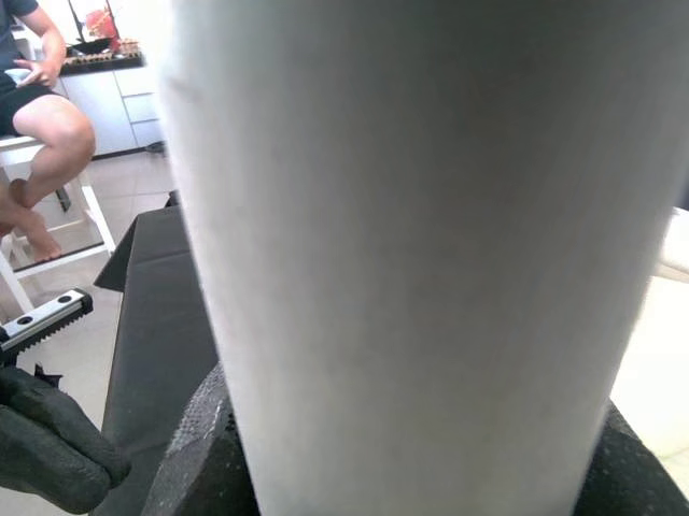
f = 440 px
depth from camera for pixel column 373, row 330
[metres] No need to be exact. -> About 0.05 m.
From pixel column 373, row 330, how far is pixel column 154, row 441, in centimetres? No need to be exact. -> I'd say 30 cm.
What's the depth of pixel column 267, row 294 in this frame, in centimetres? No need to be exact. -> Looks like 5 cm.
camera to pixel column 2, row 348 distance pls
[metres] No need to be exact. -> Around 0.25 m.
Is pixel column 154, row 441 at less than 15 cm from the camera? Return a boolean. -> false
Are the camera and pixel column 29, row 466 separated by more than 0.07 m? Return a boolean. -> true
